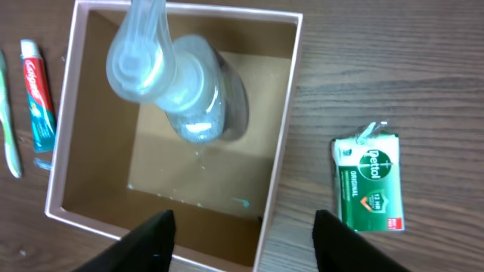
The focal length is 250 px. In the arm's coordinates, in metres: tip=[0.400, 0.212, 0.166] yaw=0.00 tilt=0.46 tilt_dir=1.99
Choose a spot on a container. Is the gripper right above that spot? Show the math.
Container: pixel (130, 173)
Spot straight below the gripper: (272, 165)
Error right in the image ≈ -0.177 m
Error up in the image ≈ -0.018 m
Image right, in the arm's axes = (cos(yaw), sin(yaw)) = (cos(0.00), sin(0.00)) = (1.000, 0.000)
Image up, in the arm's axes = (-sin(yaw), cos(yaw)) = (0.000, 1.000)
Move = error right × image right + error up × image up = -0.177 × (1.000, 0.000) + (-0.018) × (0.000, 1.000) = (-0.177, -0.018) m
Target = tip + move = (0.400, 0.212) + (-0.177, -0.018) = (0.223, 0.194) m
Length of the move = √((-0.177)² + (-0.018)²) = 0.178 m
Lined up (within 0.02 m)? 0.178 ≥ 0.02, so no
